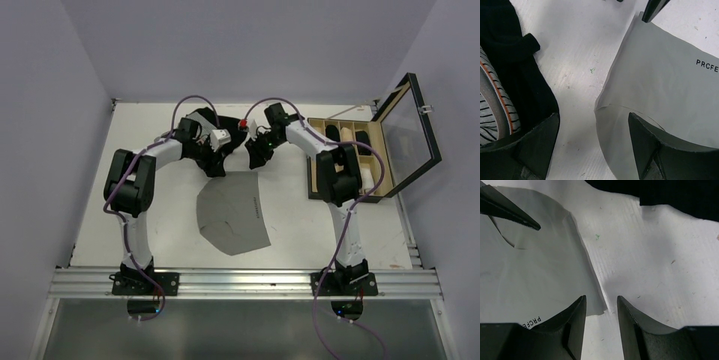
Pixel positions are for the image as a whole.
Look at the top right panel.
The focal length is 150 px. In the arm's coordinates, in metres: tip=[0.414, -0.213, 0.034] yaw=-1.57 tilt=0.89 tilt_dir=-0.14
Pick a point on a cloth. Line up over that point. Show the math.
Cloth: at (534, 86)
Where the gripper would land: (591, 112)
Offset right in the image ≈ -0.058 m
Offset up in the image ≈ 0.028 m
Image right, in the arm's axes = (cos(yaw), sin(yaw)) = (cos(-1.57), sin(-1.57)) = (0.001, -1.000)
Image up, in the arm's axes = (-sin(yaw), cos(yaw)) = (1.000, 0.001)
Move = offset right × image right + offset up × image up = -0.058 × (0.001, -1.000) + 0.028 × (1.000, 0.001) = (0.028, 0.058) m
New position = tip + move = (0.414, -0.213) + (0.028, 0.058) = (0.442, -0.155) m
Length of the move = √(0.028² + 0.058²) = 0.064 m
Lined up to begin with (within 0.02 m)? 0.064 ≥ 0.02, so no
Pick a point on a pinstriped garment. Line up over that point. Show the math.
Pinstriped garment: at (491, 112)
Where the gripper would land: (591, 112)
Offset right in the image ≈ -0.077 m
Offset up in the image ≈ 0.007 m
Image right, in the arm's axes = (cos(yaw), sin(yaw)) = (cos(-1.57), sin(-1.57)) = (0.001, -1.000)
Image up, in the arm's axes = (-sin(yaw), cos(yaw)) = (1.000, 0.001)
Move = offset right × image right + offset up × image up = -0.077 × (0.001, -1.000) + 0.007 × (1.000, 0.001) = (0.007, 0.077) m
New position = tip + move = (0.414, -0.213) + (0.007, 0.077) = (0.421, -0.136) m
Length of the move = √(0.007² + 0.077²) = 0.077 m
Lined up to begin with (within 0.02 m)? 0.077 ≥ 0.02, so no
